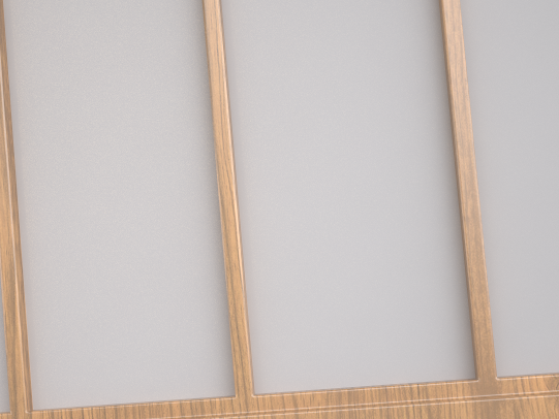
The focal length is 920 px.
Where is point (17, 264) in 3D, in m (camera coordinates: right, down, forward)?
(-0.15, 0.03, 0.53)

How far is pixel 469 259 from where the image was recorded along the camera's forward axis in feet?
1.67

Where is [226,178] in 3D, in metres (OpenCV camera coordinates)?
(-0.03, -0.02, 0.52)

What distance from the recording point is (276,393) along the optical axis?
20.1 inches

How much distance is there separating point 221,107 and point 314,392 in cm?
17

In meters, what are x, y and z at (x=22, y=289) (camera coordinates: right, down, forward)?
(-0.15, 0.05, 0.53)

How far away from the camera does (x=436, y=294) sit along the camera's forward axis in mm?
3707

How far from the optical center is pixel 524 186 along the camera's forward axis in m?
3.53

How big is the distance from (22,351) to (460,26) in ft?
1.01

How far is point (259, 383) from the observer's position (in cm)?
378

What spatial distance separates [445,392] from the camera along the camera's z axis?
500 millimetres

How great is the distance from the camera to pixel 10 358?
0.52m

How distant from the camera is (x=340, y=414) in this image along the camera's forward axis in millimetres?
495

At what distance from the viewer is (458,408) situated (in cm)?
49

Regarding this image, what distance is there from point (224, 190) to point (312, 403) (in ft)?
0.42
